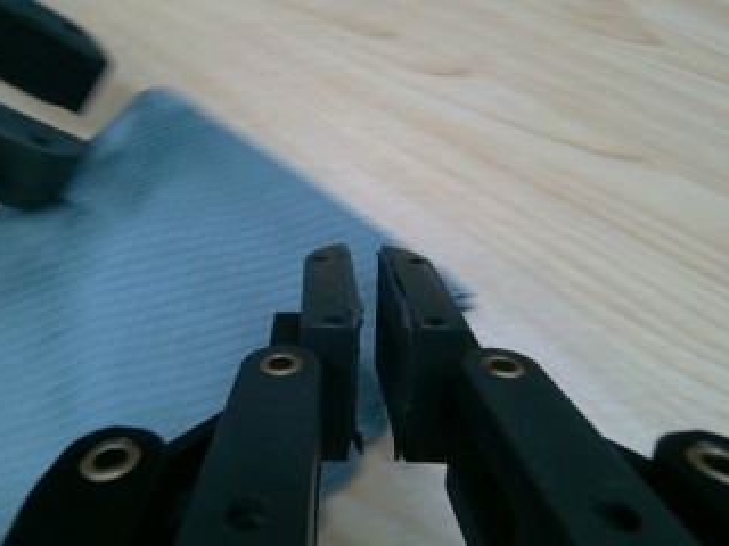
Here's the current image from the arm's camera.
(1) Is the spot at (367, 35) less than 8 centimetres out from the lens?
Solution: No.
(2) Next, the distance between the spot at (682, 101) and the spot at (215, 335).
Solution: Roughly 17.6 centimetres.
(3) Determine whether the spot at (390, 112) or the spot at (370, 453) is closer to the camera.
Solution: The spot at (370, 453).
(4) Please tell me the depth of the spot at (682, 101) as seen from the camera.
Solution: Roughly 18.0 centimetres.
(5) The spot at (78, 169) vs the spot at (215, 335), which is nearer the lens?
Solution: The spot at (215, 335).
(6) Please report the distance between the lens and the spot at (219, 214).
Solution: Roughly 13.3 centimetres.
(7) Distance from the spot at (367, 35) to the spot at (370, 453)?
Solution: Roughly 15.3 centimetres.
